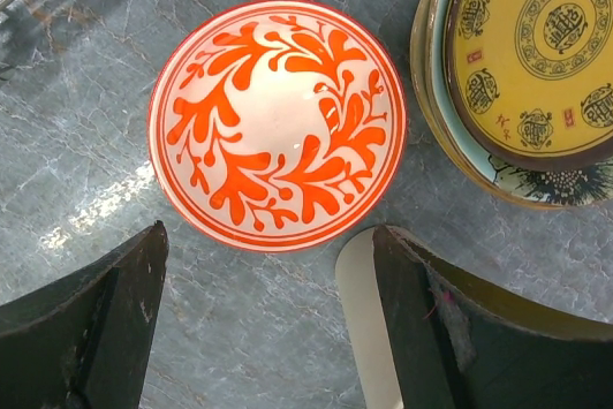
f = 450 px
<question>Let me know if the bowl at (279, 120) or the yellow-and-dark patterned plate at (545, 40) is nearer to the fingertips.</question>
<answer>bowl</answer>
